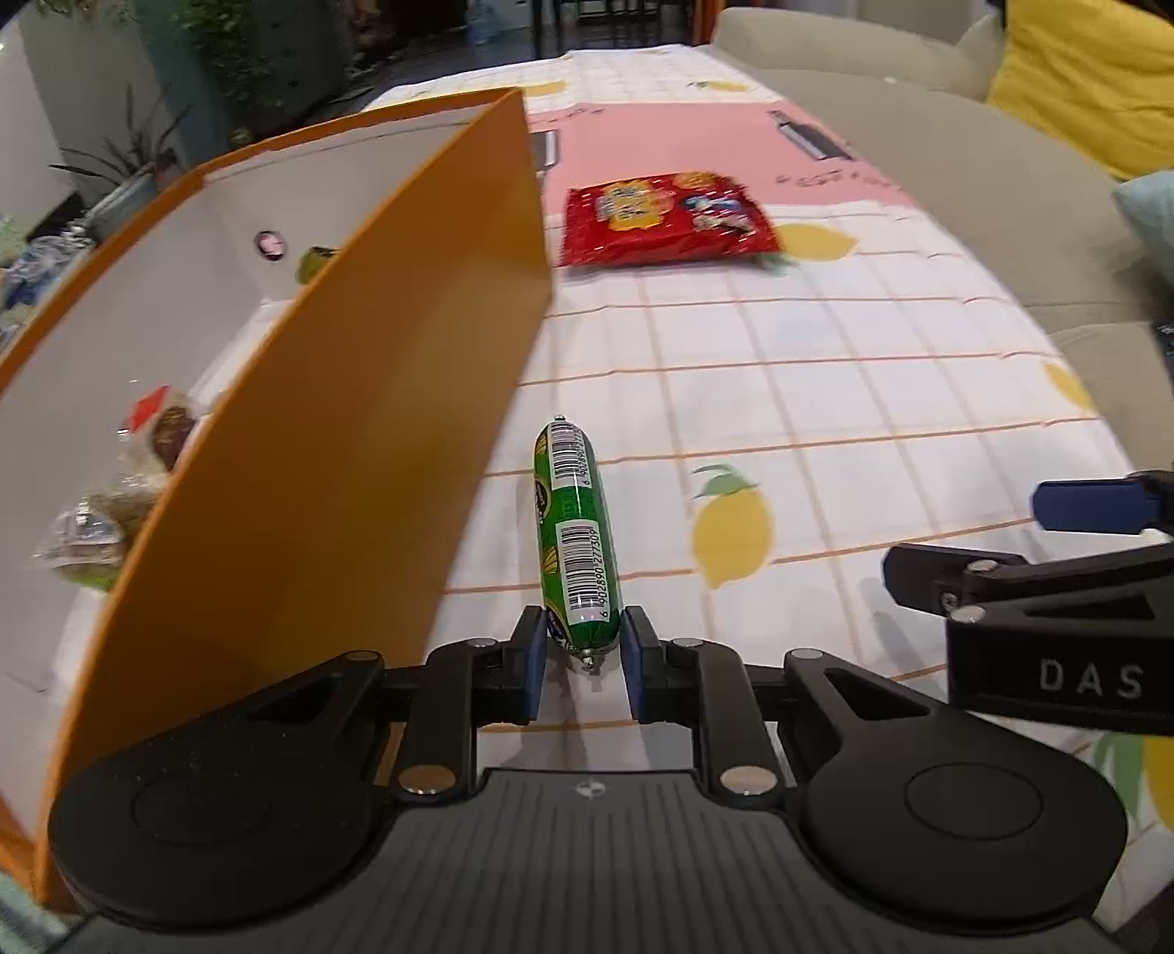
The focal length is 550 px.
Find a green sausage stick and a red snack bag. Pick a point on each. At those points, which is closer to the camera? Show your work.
Green sausage stick: at (576, 539), depth ≈ 15.4 cm
Red snack bag: at (664, 219), depth ≈ 27.4 cm
Compare the depths: 15.4 < 27.4
Closer: green sausage stick
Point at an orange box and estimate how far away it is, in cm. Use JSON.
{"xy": [381, 381], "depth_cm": 12.8}
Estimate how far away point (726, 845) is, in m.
0.049
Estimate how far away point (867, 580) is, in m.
0.170
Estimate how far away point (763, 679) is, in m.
0.092
